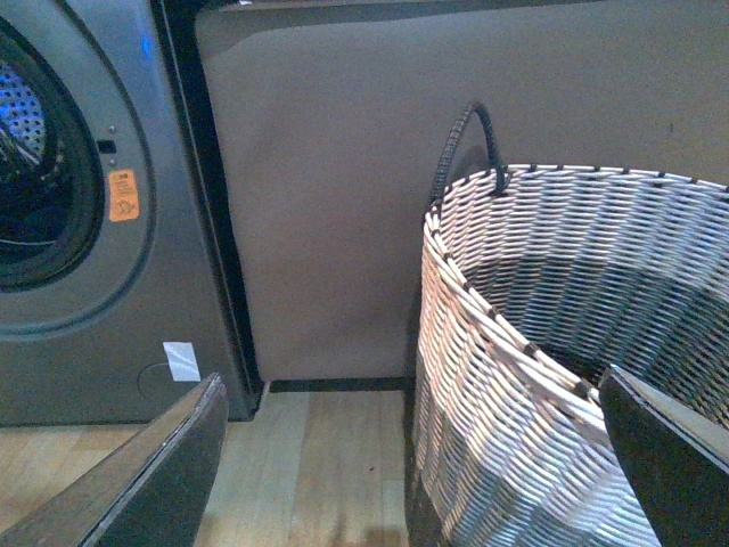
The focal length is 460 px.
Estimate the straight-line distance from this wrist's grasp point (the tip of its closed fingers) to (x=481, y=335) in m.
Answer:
0.195

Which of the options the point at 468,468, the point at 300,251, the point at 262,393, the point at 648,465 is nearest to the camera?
the point at 648,465

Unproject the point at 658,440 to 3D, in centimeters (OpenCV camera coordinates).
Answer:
(5.4, 3.0, 8.2)

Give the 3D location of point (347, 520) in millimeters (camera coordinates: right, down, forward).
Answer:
(-24, 337, 629)

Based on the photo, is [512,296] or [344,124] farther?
[512,296]

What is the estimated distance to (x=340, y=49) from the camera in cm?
45.3

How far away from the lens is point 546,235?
0.554 m

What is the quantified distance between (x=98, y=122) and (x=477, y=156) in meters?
0.423

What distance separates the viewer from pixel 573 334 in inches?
24.80

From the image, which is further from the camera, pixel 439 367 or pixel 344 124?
pixel 344 124

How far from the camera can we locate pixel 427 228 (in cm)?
37.9

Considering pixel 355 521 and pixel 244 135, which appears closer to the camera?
pixel 244 135

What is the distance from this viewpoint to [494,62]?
0.459 m

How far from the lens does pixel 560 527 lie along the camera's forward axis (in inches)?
11.89

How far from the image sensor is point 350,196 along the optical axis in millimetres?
534

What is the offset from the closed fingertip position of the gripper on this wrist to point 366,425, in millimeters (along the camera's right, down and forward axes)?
(-6, 218, 643)

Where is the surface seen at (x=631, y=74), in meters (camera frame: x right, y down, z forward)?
(0.281, -0.215, 0.473)

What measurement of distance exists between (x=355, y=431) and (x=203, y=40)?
582 millimetres

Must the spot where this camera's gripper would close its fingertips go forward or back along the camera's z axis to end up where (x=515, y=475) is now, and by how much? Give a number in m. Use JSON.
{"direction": "forward", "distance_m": 0.204}

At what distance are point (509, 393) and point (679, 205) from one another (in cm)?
37.9

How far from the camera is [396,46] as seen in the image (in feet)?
1.476

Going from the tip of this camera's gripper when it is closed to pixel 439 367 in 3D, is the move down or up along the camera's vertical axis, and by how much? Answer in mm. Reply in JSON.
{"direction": "down", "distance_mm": 46}

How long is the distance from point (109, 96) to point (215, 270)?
0.225m

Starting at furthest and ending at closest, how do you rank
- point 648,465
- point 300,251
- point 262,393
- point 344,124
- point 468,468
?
point 262,393, point 300,251, point 344,124, point 468,468, point 648,465

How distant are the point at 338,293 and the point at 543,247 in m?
0.270

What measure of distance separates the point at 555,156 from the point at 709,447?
0.509 metres

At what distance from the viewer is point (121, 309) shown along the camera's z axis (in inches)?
23.93
